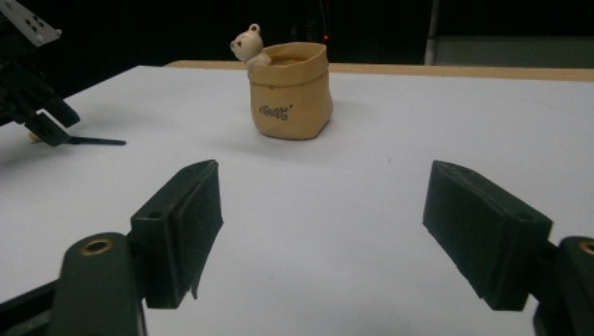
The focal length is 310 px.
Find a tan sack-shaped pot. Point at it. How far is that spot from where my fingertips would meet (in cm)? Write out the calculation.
Where the fingertips would meet: at (320, 185), depth ≈ 11.2 cm
Tan sack-shaped pot: at (289, 86), depth ≈ 26.9 cm
Forward = object depth − fingertip depth = 26.9 − 11.2 = 15.7 cm
Right of the fingertips ≈ -1.5 cm
Down from the fingertips ≈ -7.9 cm
Distance = √(forward² + right² + down²) = √(15.7² + (-1.5)² + (-7.9)²) = 17.6 cm
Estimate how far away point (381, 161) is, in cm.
25.6
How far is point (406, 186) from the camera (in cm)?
22.7
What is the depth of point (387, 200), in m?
0.22
